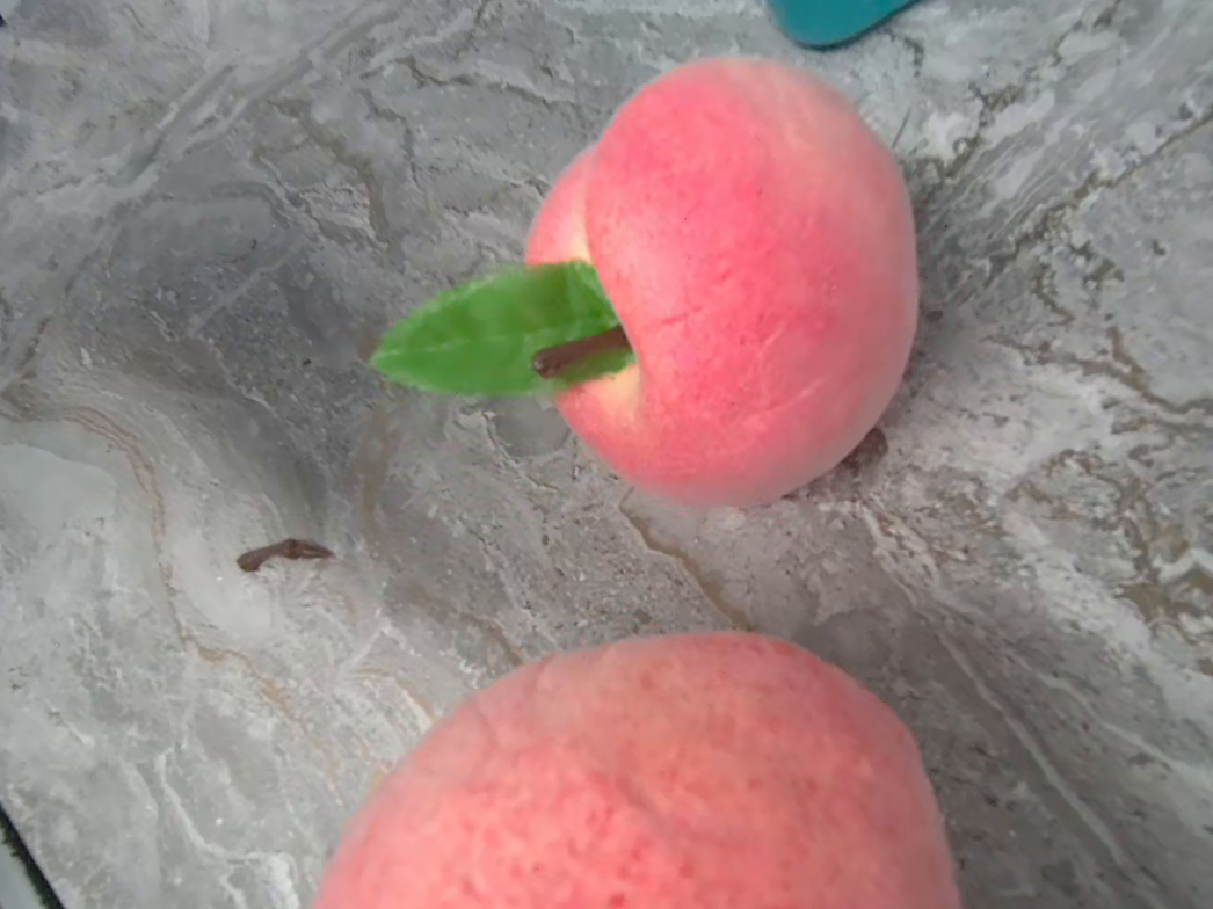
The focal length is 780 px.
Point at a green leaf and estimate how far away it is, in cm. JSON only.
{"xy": [469, 344], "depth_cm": 12.8}
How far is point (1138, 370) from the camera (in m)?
0.156
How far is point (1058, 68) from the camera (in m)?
0.186
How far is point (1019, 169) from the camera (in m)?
0.181
